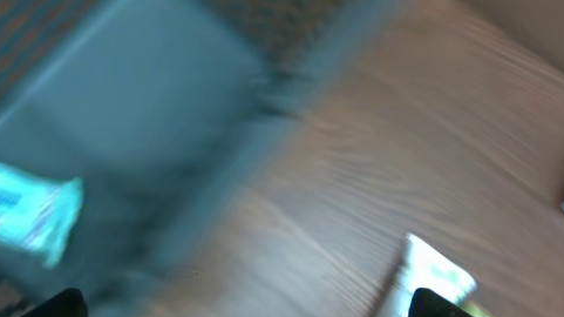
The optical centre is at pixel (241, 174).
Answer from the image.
**Question:** Output the position of the pale green pouch minus the position of the fingertips, along camera axes x right, y down, z forward, in centimeters.
**Answer:** (-22.2, 0.0, 27.7)

**Question:** What translation, in centimeters, carries the fingertip point onto the white tube? Express it along the camera axes: x right, y down, z forward.
**Answer:** (21.0, 7.4, 32.6)

